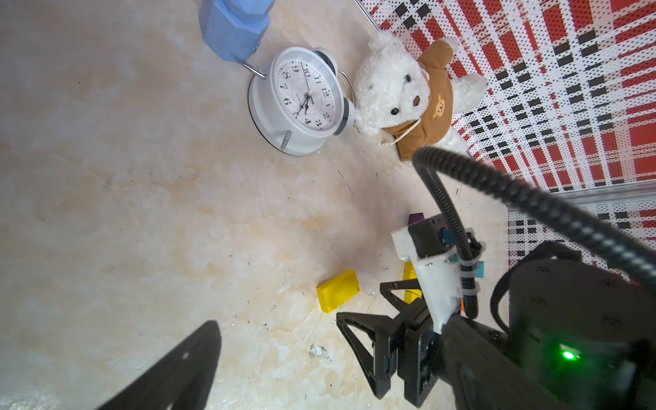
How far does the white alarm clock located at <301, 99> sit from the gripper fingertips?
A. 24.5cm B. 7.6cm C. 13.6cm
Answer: A.
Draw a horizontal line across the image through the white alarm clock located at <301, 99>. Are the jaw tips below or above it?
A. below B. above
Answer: A.
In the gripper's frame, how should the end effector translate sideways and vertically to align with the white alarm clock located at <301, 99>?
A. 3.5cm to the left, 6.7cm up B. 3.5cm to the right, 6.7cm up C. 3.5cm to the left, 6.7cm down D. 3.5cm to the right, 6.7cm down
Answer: A.
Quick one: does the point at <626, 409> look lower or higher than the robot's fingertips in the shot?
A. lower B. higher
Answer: A.
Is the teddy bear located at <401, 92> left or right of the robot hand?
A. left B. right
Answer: B.
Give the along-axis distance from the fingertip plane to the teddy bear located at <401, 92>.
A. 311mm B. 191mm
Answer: A.
